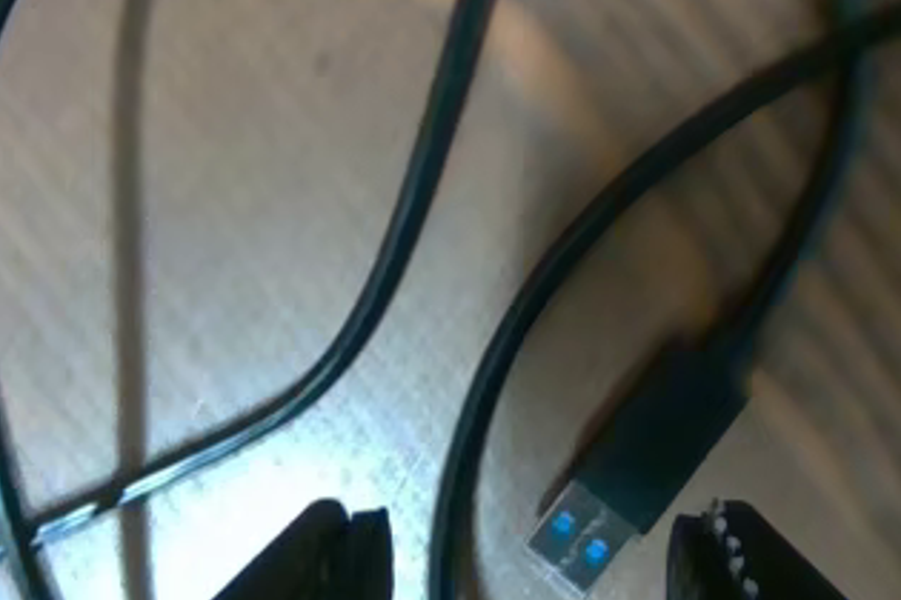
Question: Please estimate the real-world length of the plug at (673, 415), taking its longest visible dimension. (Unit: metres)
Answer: 0.045 metres

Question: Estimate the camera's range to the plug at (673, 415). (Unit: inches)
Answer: 5.6 inches

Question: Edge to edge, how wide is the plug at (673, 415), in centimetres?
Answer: 1.5 centimetres

